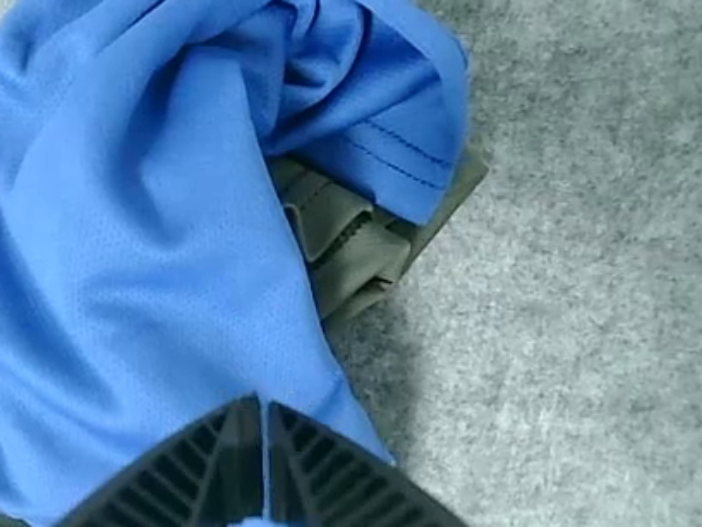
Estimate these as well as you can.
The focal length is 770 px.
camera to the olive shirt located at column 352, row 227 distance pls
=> Approx. 0.205m.
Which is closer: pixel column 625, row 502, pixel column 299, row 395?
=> Pixel column 299, row 395.
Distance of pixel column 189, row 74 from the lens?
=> Approx. 0.171m.
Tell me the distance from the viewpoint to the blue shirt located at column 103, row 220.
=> Approx. 0.155m.
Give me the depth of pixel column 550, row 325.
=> Approx. 0.240m.
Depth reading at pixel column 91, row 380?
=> Approx. 0.172m.
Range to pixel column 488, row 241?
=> Approx. 0.237m.
